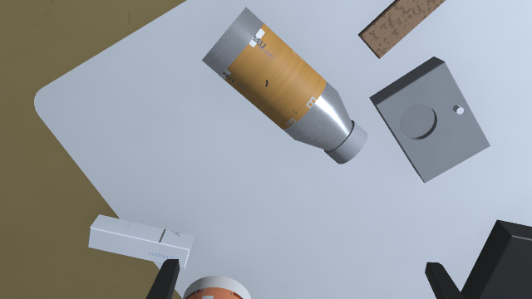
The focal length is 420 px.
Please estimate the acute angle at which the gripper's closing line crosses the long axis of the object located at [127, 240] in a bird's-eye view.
15 degrees
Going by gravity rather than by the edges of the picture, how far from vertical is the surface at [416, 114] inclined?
90 degrees
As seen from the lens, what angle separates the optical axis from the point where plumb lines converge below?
22 degrees
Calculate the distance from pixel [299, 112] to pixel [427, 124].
100mm
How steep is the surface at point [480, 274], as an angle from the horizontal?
90 degrees
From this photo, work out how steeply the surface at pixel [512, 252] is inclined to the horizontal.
0 degrees
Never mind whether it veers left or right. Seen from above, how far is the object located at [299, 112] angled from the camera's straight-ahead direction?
50 degrees
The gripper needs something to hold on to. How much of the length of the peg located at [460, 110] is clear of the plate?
6mm
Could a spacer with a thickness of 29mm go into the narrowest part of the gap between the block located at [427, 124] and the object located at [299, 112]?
No
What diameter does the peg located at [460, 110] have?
5mm
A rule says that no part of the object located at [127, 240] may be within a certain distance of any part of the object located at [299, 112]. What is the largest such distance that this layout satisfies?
127mm
